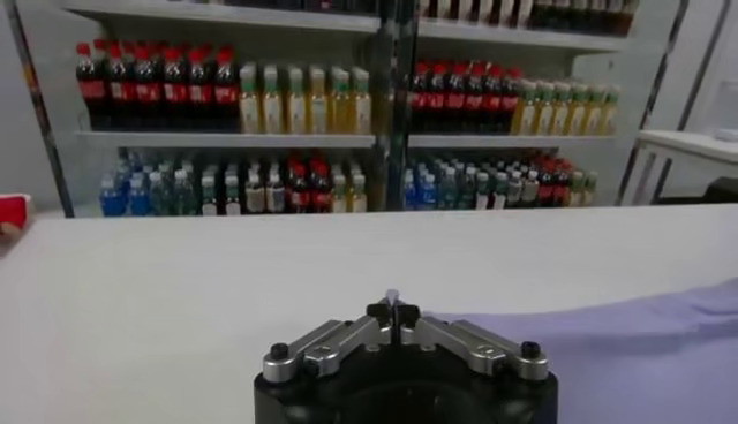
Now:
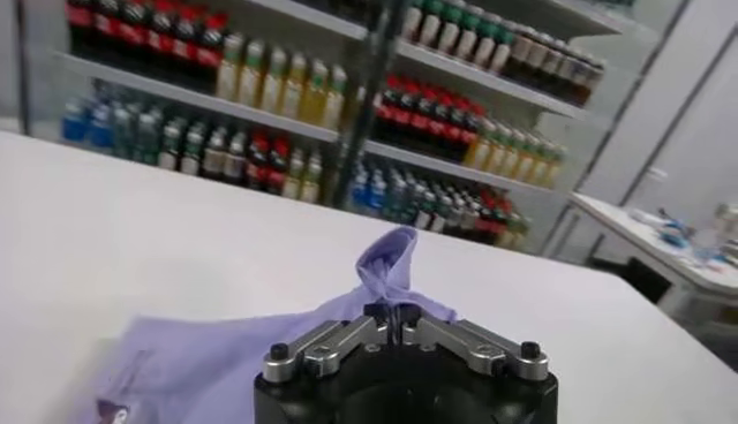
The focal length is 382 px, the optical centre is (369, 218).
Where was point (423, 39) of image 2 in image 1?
[440, 12]
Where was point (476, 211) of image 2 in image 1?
[536, 179]
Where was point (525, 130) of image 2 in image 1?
[568, 80]
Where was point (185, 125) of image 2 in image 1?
[218, 170]
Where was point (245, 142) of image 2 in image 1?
[280, 171]
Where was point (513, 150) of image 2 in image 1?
[561, 103]
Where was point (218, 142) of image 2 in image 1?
[255, 179]
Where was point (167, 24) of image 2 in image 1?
[179, 73]
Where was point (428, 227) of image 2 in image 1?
[488, 209]
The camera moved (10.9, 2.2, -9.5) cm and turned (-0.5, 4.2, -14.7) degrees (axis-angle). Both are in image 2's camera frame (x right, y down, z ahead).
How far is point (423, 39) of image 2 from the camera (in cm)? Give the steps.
Match in image 1: (440, 12)
Lens distortion: small
Without the rotation = (440, 12) rotated by (0.5, -4.2, 14.7) degrees = (461, 32)
Shift in x = 461 - 423 = 38 px
Pixels from centre = 461 - 369 = 92 px
Depth = (focal length * move right - pixels from centre * move ahead) / shift = (382 * 10.9 - 92 * (-9.5)) / 38 = (4163.8 - (-874)) / 38 = 5037.8 / 38 = 132.6 cm
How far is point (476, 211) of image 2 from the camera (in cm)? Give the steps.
Match in image 1: (536, 179)
Lens distortion: small
Without the rotation = (536, 179) rotated by (0.5, -4.2, 14.7) degrees = (509, 216)
Shift in x = 509 - 476 = 33 px
Pixels from centre = 509 - 369 = 140 px
Depth = (focal length * move right - pixels from centre * move ahead) / shift = (382 * 10.9 - 140 * (-9.5)) / 33 = (4163.8 - (-1330)) / 33 = 5493.8 / 33 = 166.5 cm
